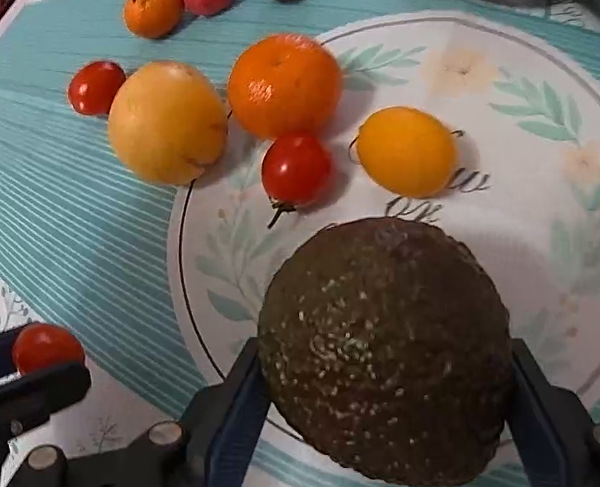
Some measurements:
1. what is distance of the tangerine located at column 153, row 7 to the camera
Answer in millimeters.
228 millimetres
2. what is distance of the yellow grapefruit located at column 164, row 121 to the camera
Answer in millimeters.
164 millimetres
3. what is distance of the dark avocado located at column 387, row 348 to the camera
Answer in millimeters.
82 millimetres
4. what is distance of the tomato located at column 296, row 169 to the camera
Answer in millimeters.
159 millimetres
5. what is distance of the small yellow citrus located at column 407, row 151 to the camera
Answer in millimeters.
144 millimetres
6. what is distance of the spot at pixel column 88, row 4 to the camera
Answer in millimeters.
318 millimetres
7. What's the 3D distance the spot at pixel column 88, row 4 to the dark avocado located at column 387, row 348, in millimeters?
386 millimetres
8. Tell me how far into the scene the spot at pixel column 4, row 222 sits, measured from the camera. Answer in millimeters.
251 millimetres
